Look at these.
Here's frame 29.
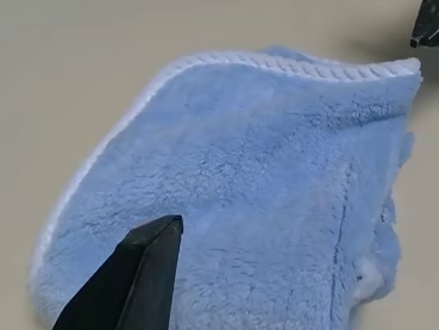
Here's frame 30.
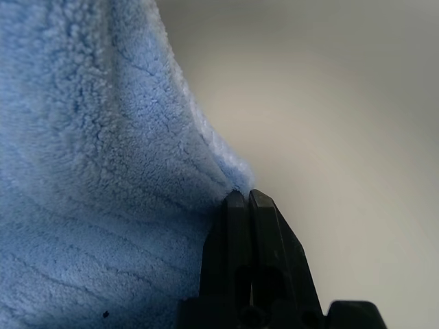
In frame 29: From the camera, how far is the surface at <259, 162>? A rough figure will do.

About 8 inches.

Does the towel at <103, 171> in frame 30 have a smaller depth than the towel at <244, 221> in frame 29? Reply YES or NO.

YES.

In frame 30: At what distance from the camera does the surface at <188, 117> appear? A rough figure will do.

About 4 inches.

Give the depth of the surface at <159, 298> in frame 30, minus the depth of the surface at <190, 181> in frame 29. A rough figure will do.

-4 inches.

